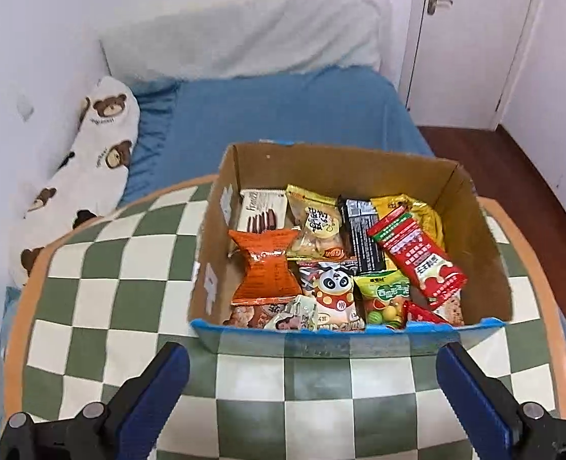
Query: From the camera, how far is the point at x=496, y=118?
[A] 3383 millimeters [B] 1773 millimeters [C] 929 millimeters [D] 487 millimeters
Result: [B]
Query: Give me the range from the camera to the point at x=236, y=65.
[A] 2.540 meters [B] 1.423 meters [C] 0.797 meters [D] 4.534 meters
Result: [B]
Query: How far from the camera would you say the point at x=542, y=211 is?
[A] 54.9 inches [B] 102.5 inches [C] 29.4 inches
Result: [A]
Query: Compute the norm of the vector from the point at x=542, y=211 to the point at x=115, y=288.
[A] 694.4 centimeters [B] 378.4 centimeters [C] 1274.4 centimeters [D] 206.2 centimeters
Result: [D]
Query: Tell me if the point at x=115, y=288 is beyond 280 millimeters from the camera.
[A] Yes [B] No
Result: [A]
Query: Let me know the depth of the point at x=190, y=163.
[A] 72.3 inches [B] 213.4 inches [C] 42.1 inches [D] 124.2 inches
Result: [C]
